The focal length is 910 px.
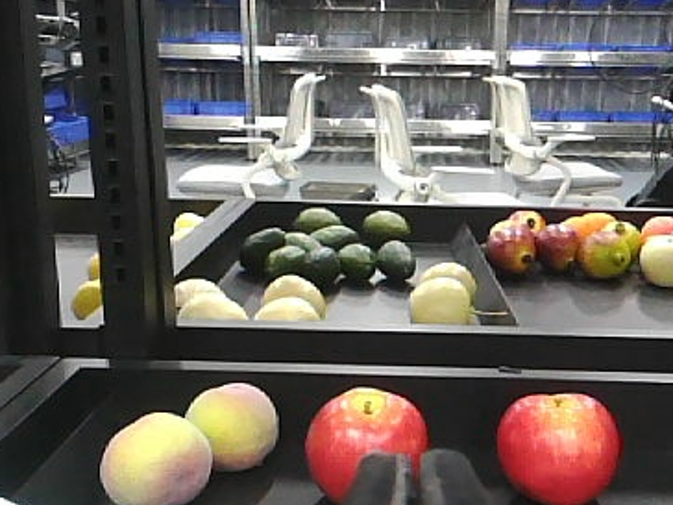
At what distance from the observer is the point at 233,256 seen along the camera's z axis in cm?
144.2

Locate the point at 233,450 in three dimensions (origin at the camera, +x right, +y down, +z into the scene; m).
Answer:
(-0.085, 0.164, 0.762)

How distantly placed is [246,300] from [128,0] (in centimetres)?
52.8

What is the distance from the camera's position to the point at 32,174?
0.896m

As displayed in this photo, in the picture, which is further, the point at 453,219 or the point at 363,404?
the point at 453,219

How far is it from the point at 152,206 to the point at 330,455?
318 mm

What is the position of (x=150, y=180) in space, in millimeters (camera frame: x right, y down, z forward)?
(-172, -66, 873)

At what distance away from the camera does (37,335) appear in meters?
0.917

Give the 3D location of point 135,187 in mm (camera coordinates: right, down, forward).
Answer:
(-177, -57, 837)

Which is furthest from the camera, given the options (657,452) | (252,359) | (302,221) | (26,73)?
(302,221)

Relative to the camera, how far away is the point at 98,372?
0.847 metres

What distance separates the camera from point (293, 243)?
138.3 cm

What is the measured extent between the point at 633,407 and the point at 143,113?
1.687 ft

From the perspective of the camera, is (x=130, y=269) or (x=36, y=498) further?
(x=130, y=269)

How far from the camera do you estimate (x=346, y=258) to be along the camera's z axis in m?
1.336

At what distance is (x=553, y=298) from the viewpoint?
1.282 metres

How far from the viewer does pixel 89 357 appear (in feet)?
3.131

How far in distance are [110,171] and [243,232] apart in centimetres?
67.3

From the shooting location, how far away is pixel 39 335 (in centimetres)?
91.9

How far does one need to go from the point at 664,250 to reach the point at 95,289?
790 mm

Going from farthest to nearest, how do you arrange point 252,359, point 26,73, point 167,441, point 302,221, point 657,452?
1. point 302,221
2. point 252,359
3. point 26,73
4. point 657,452
5. point 167,441

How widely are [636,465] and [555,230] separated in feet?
2.195

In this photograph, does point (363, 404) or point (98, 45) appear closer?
point (363, 404)
